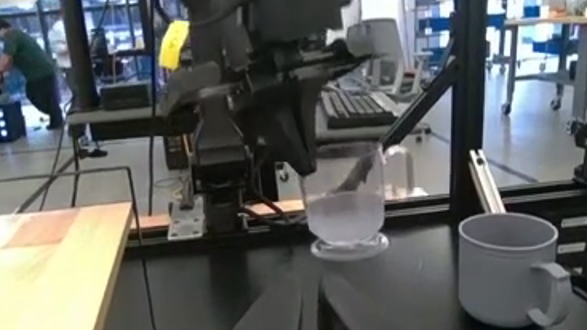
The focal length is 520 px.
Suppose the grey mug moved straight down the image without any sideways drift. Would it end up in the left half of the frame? no
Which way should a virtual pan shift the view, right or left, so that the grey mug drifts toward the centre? right
